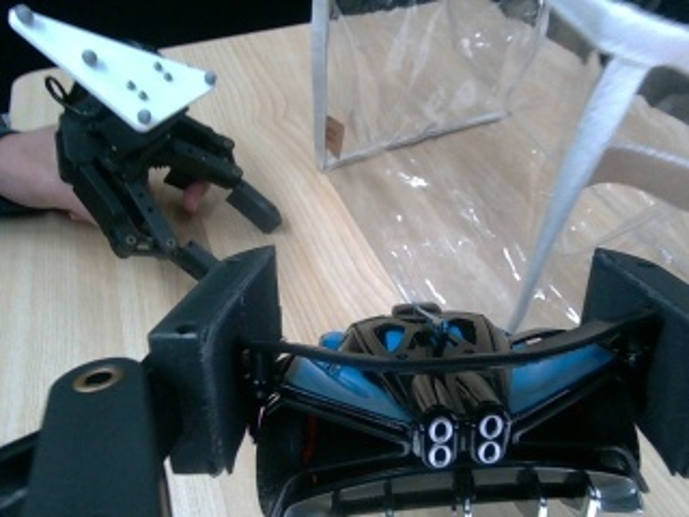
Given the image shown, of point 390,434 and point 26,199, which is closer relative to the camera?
point 390,434

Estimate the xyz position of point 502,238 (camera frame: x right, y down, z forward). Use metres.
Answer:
(0.120, -0.015, 0.344)

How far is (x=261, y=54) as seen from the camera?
1.814ft

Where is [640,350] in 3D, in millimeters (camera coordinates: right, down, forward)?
(52, 16, 77)

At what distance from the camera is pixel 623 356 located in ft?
0.258

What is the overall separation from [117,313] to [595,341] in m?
0.307

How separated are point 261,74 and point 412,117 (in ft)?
0.607

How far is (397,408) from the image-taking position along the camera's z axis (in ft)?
0.242

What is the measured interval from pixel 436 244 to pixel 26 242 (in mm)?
302

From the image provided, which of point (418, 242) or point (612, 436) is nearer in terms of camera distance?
point (612, 436)

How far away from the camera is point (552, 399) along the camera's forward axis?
0.074 m

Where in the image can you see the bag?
[436, 74]

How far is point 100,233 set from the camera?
0.367 meters

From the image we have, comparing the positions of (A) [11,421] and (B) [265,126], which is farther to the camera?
(B) [265,126]

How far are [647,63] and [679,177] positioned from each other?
57 mm

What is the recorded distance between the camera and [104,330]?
1.015ft

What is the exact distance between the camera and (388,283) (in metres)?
0.322

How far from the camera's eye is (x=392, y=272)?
32.8cm
